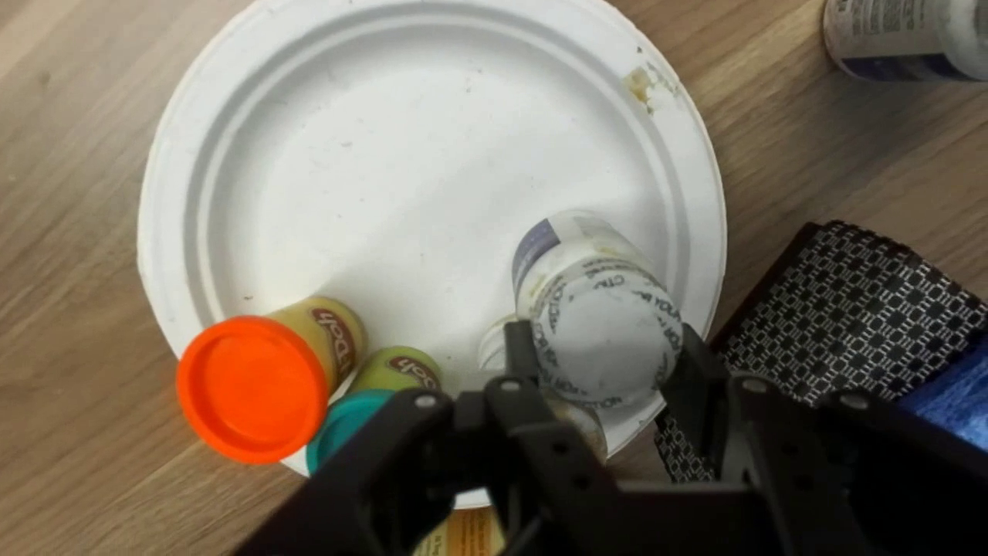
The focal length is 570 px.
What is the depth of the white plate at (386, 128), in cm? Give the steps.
Real size ~ 20.6 cm
Edge pixels: (143, 186), (720, 186)
Size in pixels = 720 - 143 = 577 px
Distance = focal length * real size / size in pixels = 570 * 20.6 / 577 = 20.4 cm
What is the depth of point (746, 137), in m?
0.22
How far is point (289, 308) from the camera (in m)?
0.21
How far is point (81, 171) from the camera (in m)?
0.22
